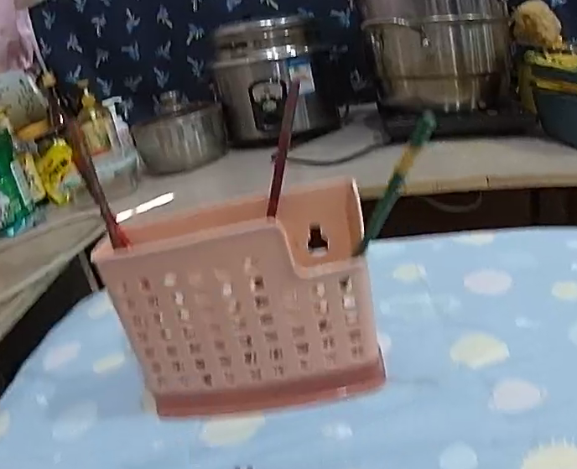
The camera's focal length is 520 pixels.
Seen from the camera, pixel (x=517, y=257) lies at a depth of 52.3 cm.
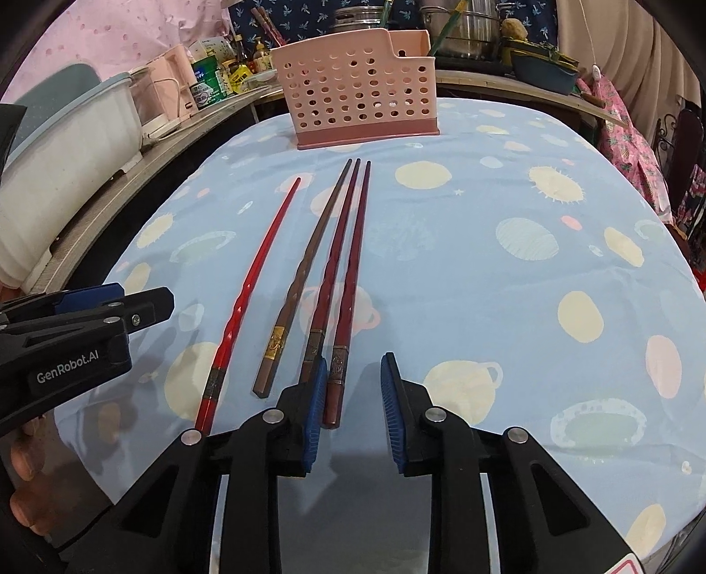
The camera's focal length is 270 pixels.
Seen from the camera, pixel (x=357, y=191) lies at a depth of 22.4 cm.
